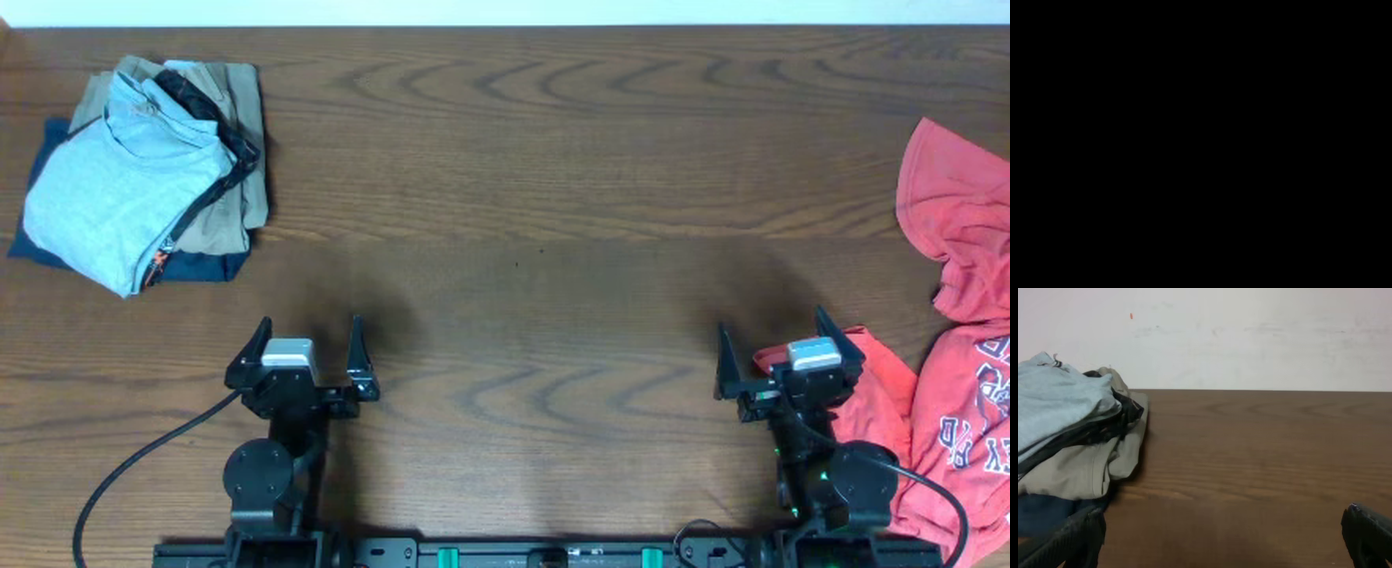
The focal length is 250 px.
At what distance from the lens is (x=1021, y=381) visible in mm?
321

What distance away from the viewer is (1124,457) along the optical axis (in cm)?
32.4

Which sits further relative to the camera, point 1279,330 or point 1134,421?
point 1279,330

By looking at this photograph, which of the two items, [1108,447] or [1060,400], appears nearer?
[1060,400]

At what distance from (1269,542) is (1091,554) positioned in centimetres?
22.0

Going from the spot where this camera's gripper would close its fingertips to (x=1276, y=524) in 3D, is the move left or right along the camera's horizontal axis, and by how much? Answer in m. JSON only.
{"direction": "right", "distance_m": 0.076}

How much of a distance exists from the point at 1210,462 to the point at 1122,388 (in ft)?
0.68

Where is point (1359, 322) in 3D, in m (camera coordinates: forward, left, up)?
(0.509, -0.328, 0.224)

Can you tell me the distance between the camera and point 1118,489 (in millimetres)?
341

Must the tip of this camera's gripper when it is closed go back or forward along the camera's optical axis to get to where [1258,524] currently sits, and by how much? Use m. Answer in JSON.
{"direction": "forward", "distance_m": 0.189}

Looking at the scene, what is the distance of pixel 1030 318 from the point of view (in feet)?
1.88

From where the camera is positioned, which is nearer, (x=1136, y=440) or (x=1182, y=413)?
(x=1136, y=440)

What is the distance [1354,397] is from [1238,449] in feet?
1.13

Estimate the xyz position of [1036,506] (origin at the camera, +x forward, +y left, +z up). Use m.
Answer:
(0.281, 0.179, -0.084)

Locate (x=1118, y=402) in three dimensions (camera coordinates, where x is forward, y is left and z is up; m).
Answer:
(0.331, 0.110, 0.032)

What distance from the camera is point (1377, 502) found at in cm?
30.0

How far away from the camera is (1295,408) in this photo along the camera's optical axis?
524 mm

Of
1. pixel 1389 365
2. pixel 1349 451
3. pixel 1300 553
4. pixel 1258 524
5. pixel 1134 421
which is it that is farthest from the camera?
pixel 1389 365

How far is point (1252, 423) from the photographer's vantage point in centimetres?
47.8

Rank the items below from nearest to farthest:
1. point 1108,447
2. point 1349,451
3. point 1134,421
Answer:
point 1108,447 < point 1134,421 < point 1349,451

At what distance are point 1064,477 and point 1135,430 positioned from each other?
116 millimetres

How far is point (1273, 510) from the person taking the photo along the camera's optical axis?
0.985ft

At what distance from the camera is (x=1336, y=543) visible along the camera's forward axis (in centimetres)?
25.7

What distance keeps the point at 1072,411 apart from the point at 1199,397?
1.054ft

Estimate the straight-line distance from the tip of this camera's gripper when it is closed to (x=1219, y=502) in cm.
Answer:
22.9

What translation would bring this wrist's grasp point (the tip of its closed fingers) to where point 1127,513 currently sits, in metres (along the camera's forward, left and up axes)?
(0.212, 0.098, -0.068)

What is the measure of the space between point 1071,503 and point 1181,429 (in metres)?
0.22
